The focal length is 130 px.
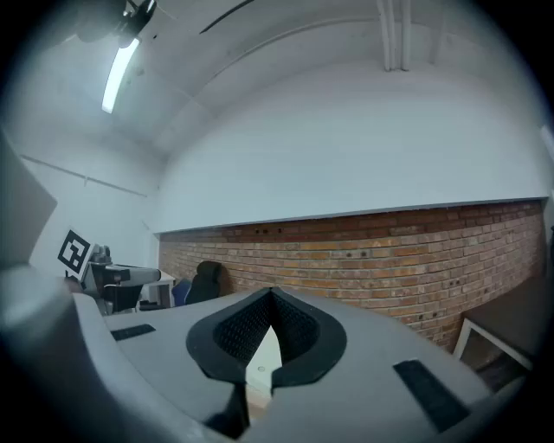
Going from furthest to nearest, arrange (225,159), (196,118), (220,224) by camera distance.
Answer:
1. (196,118)
2. (225,159)
3. (220,224)

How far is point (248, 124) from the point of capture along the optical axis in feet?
3.631

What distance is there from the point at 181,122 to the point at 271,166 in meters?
1.971

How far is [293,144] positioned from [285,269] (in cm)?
87.6

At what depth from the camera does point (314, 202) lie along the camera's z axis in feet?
2.324

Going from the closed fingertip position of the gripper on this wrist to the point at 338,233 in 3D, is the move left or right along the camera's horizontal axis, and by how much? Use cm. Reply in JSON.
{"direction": "right", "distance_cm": 38.4}

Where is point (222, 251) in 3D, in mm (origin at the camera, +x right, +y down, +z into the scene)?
(-502, 269, 1148)

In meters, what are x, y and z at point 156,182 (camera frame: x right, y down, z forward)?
(-2.465, -0.828, 2.075)

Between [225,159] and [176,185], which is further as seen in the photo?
[176,185]

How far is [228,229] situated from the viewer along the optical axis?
1.155 metres

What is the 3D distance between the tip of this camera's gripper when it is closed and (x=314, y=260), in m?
0.747

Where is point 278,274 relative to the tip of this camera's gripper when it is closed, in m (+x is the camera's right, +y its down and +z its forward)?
(0.021, 0.312, 0.768)

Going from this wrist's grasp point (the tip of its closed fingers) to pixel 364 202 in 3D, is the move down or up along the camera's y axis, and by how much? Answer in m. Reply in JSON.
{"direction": "up", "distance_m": 0.157}

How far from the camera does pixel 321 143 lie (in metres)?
0.748

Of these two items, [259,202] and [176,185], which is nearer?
[259,202]

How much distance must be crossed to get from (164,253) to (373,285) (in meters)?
2.675

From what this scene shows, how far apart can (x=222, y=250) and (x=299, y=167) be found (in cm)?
95.0

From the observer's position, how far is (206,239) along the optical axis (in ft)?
4.203

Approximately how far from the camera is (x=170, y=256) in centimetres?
163.6

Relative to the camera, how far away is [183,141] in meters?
1.893

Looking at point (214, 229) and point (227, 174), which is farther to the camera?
point (214, 229)

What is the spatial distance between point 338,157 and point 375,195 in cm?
31.2

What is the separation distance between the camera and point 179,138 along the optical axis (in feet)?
5.908

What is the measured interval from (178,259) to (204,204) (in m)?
0.986

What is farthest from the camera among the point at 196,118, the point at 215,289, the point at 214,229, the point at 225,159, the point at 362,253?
the point at 196,118

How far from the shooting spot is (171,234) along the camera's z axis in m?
1.722

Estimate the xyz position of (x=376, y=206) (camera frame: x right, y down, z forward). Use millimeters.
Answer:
(504, -80, 560)
